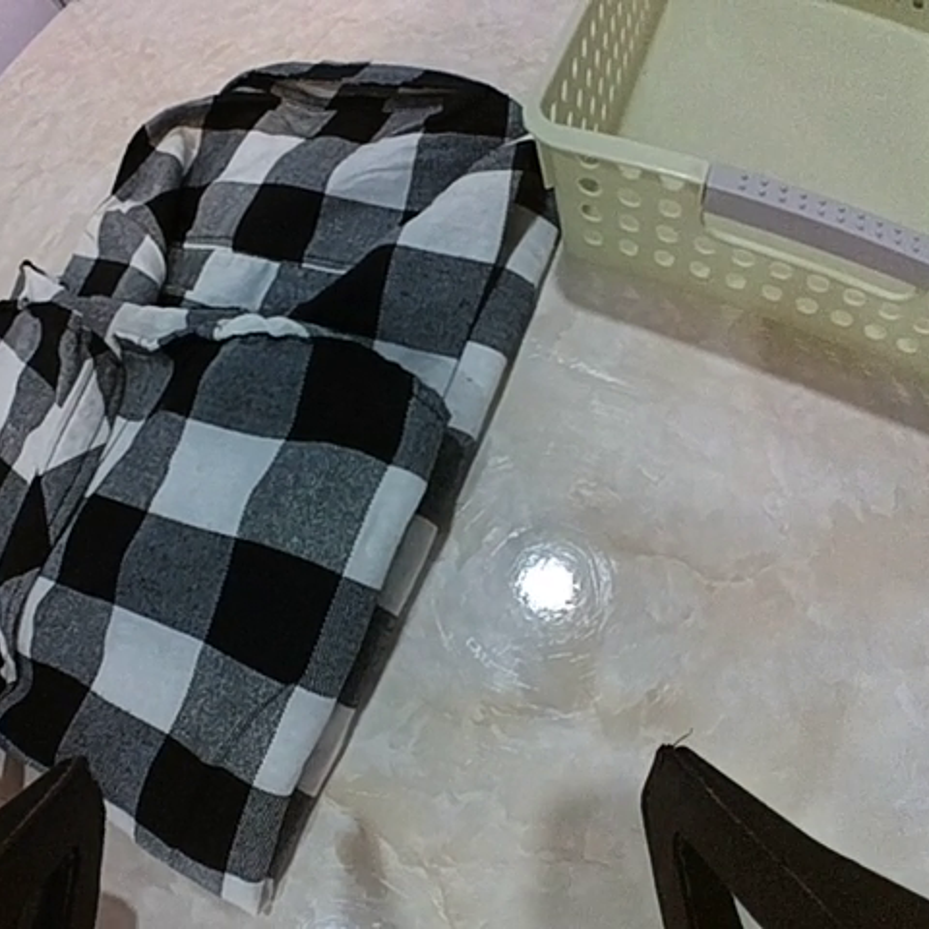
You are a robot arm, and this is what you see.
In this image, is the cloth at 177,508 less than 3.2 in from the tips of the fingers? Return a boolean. False
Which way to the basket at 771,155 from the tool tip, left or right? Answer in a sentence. For alignment with the basket at 771,155, the direction of travel is right.
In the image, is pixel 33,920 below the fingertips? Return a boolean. True.
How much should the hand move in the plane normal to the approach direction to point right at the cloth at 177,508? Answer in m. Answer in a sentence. To line the gripper up with the cloth at 177,508 in its own frame, it should move 0.068 m to the left and 0.023 m down.
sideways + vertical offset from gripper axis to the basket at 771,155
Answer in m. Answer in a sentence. To center the basket at 771,155 on the tool axis, the gripper moves 0.192 m to the right and 0.115 m up.
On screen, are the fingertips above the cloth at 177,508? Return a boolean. False.
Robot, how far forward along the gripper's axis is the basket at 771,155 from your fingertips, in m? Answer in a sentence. In the gripper's forward direction, the gap from the tips to the basket at 771,155 measures 0.224 m.
